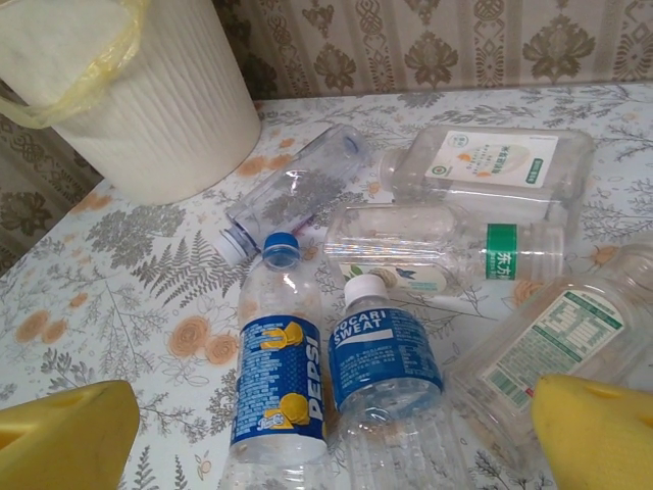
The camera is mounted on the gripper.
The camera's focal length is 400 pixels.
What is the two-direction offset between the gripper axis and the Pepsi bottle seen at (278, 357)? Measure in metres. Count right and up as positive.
-0.032, -0.094
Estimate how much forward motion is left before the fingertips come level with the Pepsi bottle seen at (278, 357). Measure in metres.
0.122
